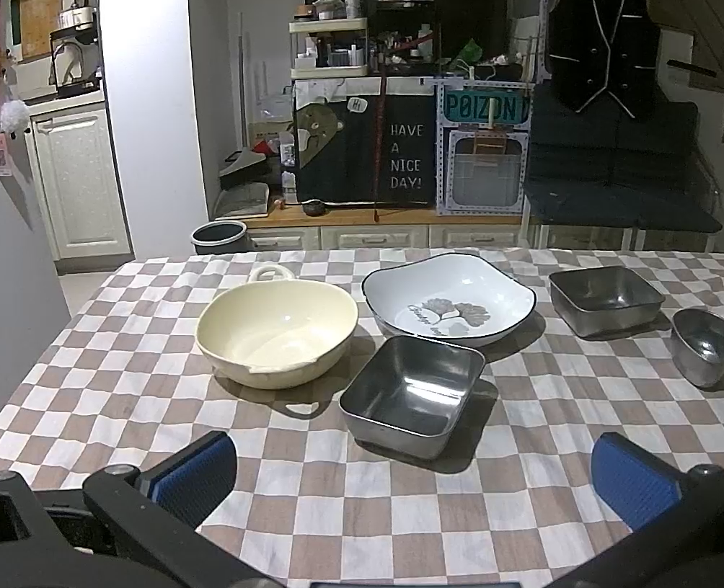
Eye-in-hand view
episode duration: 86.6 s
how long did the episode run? The episode ran for 86.6 s.
closer one? pixel (11, 146) / the counter @ (487, 514)
Return JSON. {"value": "counter @ (487, 514)"}
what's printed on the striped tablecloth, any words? It's checkered, not striped; no words visible
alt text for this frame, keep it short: Bowls and steel trays on checkered tablecloth
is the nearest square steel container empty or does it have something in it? The nearest square steel container is empty.
What's the z-distance of pixel (197, 563) from the camera? In m, please. Return JSON. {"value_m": 0.068}
